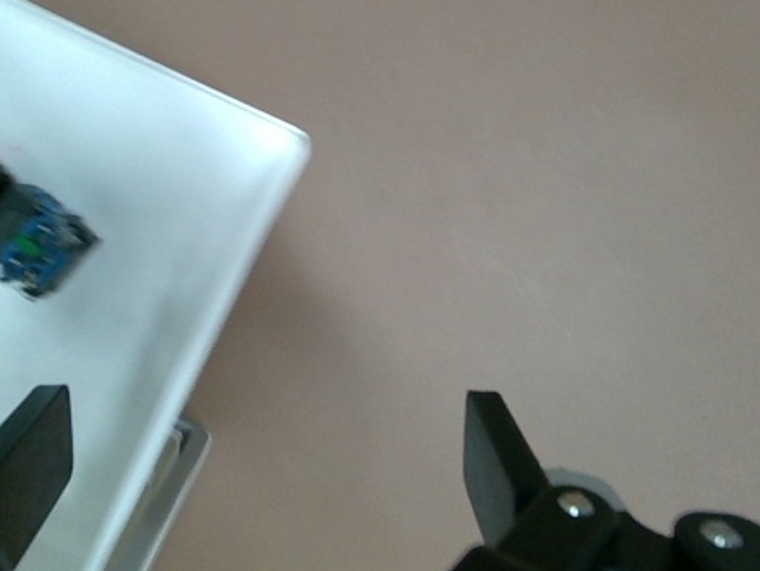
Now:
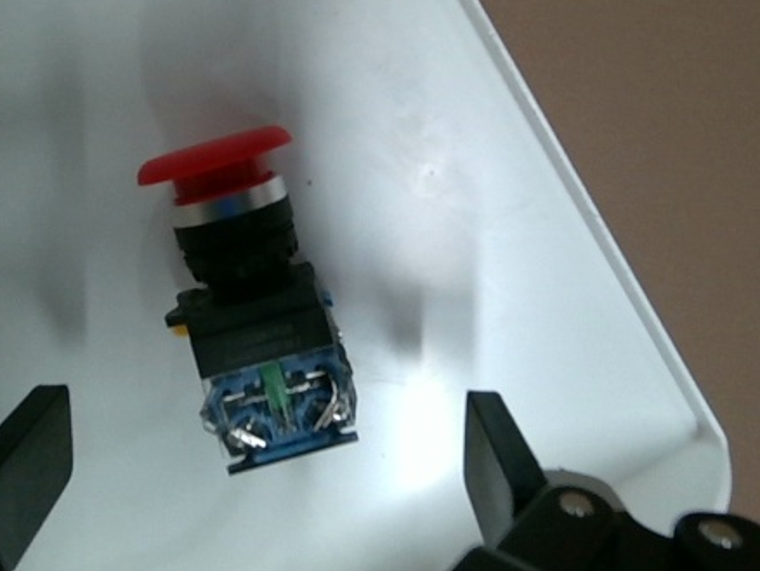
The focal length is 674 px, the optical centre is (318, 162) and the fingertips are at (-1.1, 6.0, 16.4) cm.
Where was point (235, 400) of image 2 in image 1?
[10, 263]
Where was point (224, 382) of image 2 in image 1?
[1, 258]
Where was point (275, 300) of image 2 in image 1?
out of view
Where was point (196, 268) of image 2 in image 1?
out of view
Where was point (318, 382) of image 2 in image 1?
[49, 230]
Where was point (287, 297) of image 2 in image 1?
[5, 200]
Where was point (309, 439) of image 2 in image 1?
[60, 260]
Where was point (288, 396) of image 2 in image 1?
[37, 246]
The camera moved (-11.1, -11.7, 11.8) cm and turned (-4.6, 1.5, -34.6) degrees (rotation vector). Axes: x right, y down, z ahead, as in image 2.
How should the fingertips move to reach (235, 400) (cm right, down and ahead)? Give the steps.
In image 1: (10, 263)
Lens distortion: small
Without the rotation = (10, 263) rotated by (4.6, -1.5, 34.6) degrees = (2, 12)
Parallax in y = 12 - 400 = -388 px
Pixels from centre = 12 - 162 = -150 px
Depth = (focal length · move down - pixels from centre · move ahead) / parallax = (674 · (-11.7) - (-150) · 11.8) / (-388) = (-7885.8 - (-1770)) / (-388) = -6115.8 / (-388) = 15.8 cm
Right of the camera = (x - centre x) · depth / focal length = (235 - 318) · 15.8 / 674 = -1.9 cm
Down from the camera = (y - centre y) · depth / focal length = (400 - 162) · 15.8 / 674 = 5.6 cm
Offset = (right, down, depth) - fingertips = (-1.9, 5.6, 15.8) - (-1.1, 6.0, 16.4) = (-0.8, -0.4, -0.6) cm
Between the fingers? yes
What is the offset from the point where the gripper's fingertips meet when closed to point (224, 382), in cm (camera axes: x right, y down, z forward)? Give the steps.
In image 1: (1, 258)
Lens distortion: small
Without the rotation = (1, 258) rotated by (4.6, -1.5, 34.6) degrees = (-3, 3)
Parallax in y = 3 - 382 = -379 px
Pixels from centre = 3 - 162 = -159 px
Depth = (focal length · move down - pixels from centre · move ahead) / parallax = (674 · (-11.7) - (-159) · 11.8) / (-379) = (-7885.8 - (-1876.2)) / (-379) = -6009.6 / (-379) = 15.9 cm
Right of the camera = (x - centre x) · depth / focal length = (224 - 318) · 15.9 / 674 = -2.2 cm
Down from the camera = (y - centre y) · depth / focal length = (382 - 162) · 15.9 / 674 = 5.2 cm
Offset = (right, down, depth) - fingertips = (-2.2, 5.2, 15.9) - (-1.1, 6.0, 16.4) = (-1.1, -0.8, -0.5) cm
Between the fingers? yes
